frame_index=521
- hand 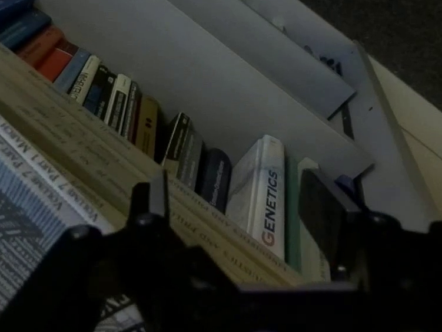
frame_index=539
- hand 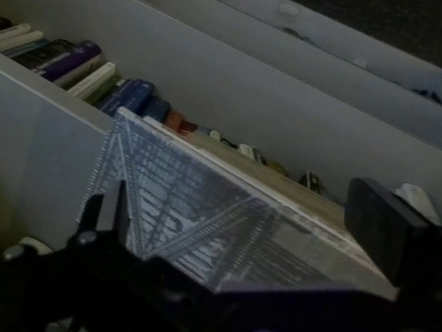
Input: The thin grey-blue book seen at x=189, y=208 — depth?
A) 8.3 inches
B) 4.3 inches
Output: A)
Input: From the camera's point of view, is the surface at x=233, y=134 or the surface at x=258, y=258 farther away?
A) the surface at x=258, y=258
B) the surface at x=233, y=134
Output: B)
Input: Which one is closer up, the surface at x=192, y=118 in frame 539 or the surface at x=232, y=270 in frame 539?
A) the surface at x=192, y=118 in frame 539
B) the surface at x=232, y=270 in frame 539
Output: B)
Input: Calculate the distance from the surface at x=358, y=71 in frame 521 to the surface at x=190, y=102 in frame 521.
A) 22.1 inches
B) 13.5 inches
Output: A)
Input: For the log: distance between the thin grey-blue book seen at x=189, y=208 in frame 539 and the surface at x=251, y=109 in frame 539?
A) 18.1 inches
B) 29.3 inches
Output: A)
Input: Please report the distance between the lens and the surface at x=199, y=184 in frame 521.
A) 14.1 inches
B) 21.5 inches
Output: B)
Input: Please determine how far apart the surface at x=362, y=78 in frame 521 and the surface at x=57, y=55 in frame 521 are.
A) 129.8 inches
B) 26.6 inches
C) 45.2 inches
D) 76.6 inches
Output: B)
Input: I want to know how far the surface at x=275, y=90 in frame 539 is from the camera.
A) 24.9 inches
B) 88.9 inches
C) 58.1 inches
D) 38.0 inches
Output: A)
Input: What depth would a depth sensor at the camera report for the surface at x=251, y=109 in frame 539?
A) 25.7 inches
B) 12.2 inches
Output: A)
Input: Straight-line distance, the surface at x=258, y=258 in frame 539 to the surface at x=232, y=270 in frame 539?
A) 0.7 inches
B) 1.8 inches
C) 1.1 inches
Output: A)
